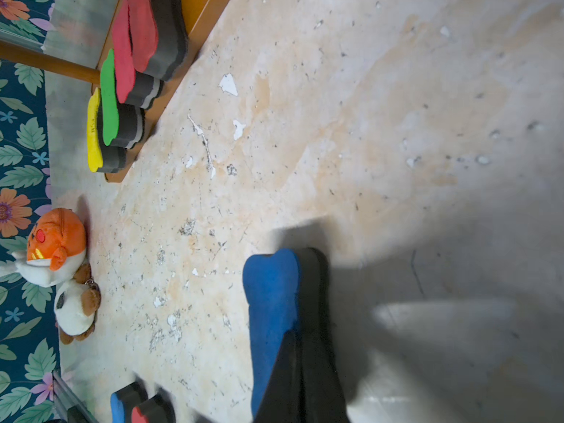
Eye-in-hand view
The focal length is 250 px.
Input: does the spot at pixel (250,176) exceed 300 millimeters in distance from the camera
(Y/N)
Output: N.
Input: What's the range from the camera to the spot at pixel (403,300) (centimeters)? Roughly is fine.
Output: Around 9 centimeters.
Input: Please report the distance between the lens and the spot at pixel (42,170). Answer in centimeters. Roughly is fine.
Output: Its depth is about 65 centimeters.
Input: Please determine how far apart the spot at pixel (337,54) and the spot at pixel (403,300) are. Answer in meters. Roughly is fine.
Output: Just about 0.10 meters.
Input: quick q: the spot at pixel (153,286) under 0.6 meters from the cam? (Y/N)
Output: Y.
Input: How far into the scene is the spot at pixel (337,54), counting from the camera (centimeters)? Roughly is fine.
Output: 10 centimeters.
